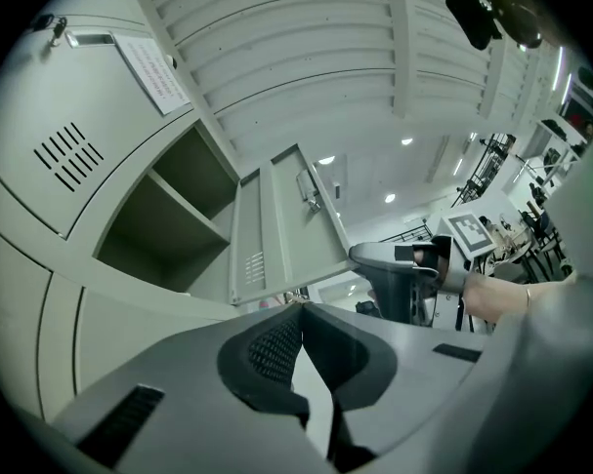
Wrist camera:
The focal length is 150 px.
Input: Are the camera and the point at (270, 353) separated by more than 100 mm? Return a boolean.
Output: false
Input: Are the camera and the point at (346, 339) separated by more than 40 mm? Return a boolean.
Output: true
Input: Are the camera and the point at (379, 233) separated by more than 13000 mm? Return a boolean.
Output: false
